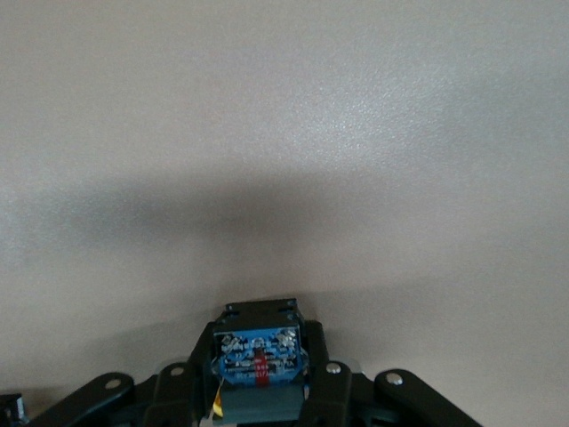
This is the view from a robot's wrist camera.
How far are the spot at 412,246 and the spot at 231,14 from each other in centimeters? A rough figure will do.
About 13cm apart.
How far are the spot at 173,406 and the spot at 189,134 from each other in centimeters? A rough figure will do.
About 10cm apart.
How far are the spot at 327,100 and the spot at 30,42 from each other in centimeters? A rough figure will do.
About 13cm apart.
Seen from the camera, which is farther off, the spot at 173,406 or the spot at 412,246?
The spot at 412,246, I'd say.
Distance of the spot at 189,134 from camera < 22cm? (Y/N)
Y
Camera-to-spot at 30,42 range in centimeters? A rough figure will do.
Roughly 14cm.
